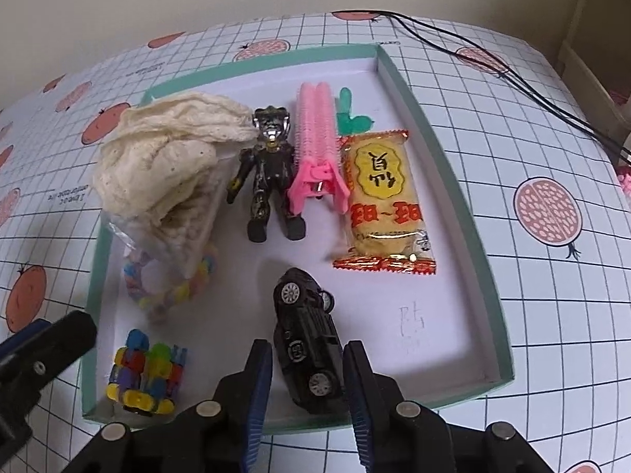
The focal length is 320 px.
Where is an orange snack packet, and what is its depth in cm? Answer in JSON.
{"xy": [389, 237], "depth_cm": 16.6}
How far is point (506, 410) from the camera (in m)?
0.141
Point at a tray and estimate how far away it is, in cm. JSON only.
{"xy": [435, 333], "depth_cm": 16.3}
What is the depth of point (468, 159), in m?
0.214
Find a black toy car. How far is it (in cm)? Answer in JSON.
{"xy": [308, 347], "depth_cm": 13.8}
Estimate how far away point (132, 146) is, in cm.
16.8
